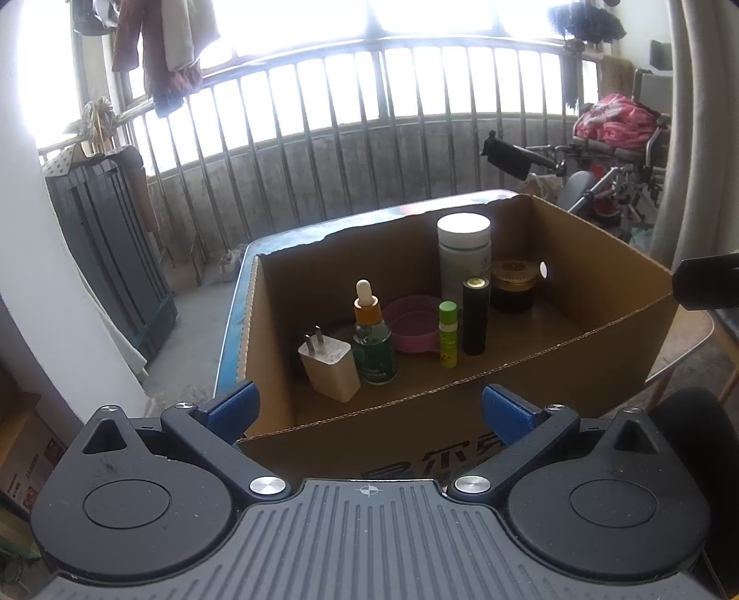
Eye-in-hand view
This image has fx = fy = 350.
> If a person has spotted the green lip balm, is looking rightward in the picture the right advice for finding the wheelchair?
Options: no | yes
yes
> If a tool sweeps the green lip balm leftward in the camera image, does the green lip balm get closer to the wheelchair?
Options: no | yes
no
